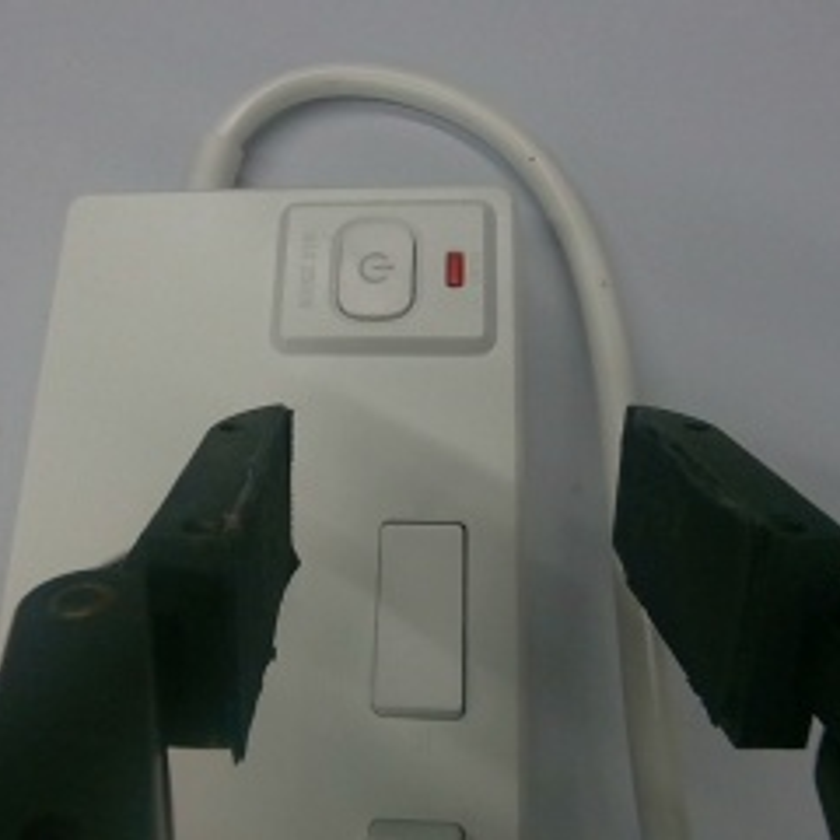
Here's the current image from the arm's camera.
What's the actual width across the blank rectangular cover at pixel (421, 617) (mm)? ~14 millimetres.
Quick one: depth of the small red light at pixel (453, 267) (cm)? ~13.0 centimetres.
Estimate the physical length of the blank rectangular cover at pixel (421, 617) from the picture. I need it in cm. ~2.9 centimetres.
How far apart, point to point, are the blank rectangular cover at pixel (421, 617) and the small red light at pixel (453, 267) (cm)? ~5.8 centimetres.
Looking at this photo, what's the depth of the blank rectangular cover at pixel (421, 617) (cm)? ~11.6 centimetres.
